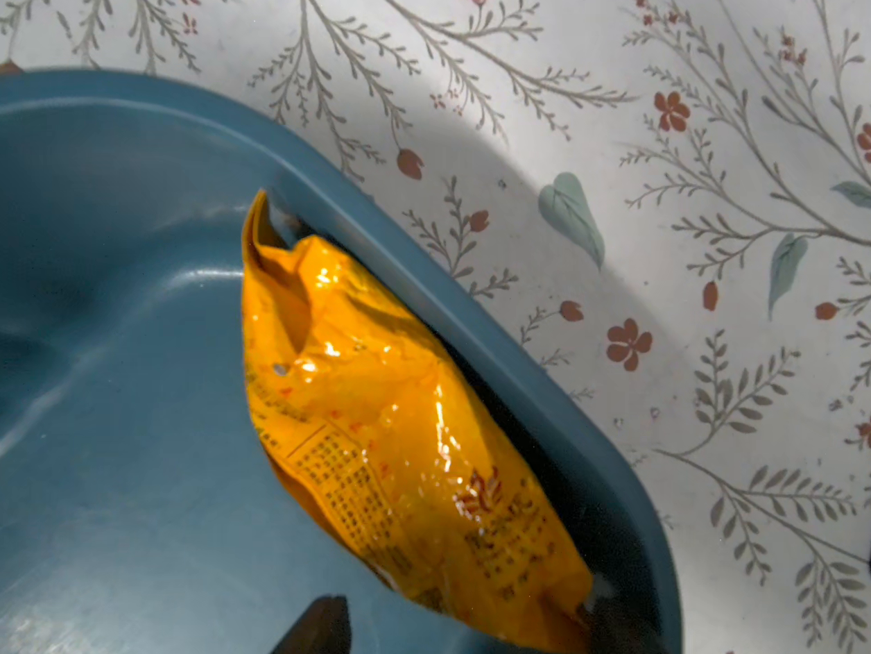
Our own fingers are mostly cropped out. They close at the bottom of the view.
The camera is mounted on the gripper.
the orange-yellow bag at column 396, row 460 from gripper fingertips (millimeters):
35
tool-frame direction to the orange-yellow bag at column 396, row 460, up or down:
up
